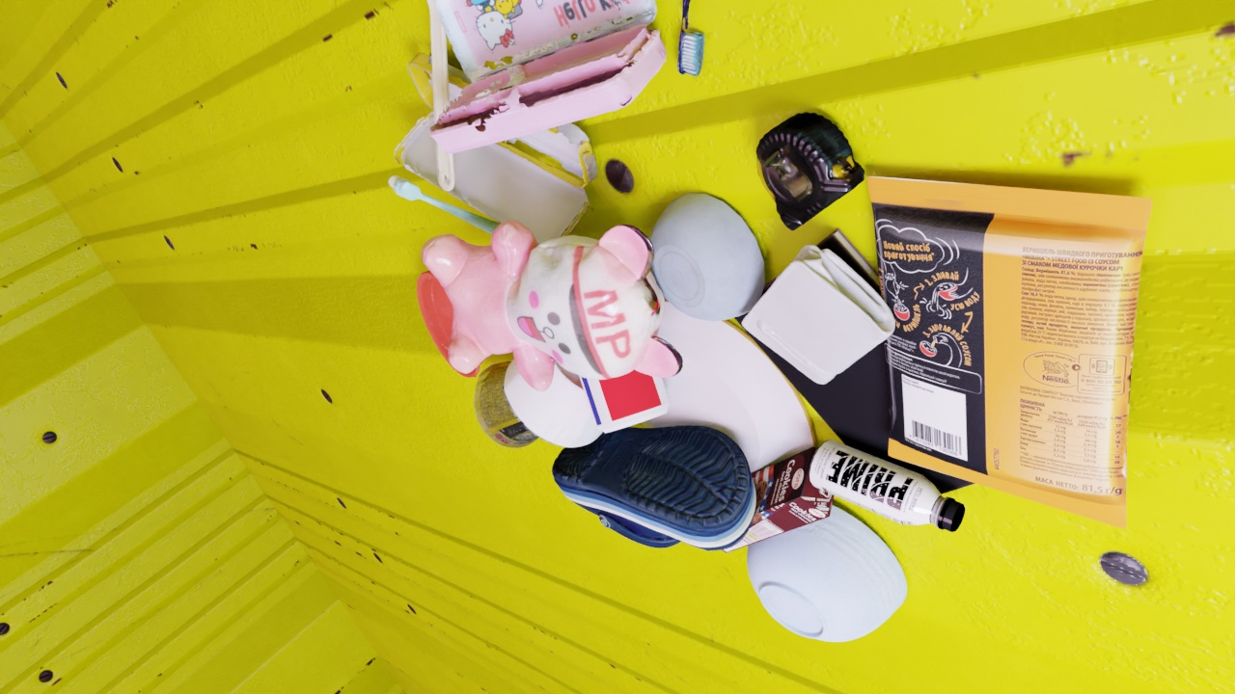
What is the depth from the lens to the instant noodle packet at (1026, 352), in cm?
55.2
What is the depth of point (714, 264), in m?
0.671
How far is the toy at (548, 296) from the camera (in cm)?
72.2
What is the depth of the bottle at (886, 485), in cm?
68.2
